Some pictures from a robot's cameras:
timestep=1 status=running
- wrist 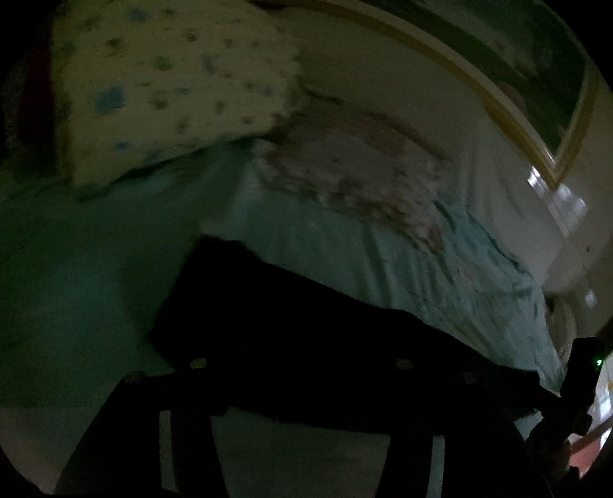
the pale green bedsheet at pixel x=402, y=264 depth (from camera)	41.7 cm.
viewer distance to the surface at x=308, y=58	41.9 cm.
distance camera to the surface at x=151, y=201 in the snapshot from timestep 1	25.5 cm.
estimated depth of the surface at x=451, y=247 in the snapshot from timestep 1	54.9 cm.
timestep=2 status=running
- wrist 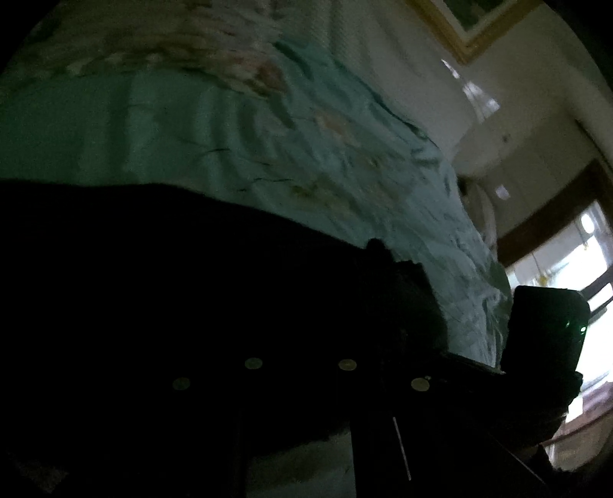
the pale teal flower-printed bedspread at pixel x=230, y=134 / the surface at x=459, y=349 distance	39.5 cm.
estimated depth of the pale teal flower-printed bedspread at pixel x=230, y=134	21.7 cm.
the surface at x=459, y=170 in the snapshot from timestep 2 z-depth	119.5 cm.
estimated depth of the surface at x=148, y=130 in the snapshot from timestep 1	19.4 cm.
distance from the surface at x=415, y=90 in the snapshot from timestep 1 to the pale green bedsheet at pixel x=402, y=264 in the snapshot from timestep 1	43.5 cm.
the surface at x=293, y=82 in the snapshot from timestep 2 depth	35.6 cm.
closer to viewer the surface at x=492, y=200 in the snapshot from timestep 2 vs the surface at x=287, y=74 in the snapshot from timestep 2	The surface at x=287, y=74 in the snapshot from timestep 2.
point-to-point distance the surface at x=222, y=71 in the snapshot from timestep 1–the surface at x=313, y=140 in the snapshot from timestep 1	22.8 cm.
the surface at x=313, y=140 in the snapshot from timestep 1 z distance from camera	43.0 cm.
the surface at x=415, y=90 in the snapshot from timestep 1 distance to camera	42.7 cm.
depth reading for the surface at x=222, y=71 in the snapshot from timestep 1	25.5 cm.
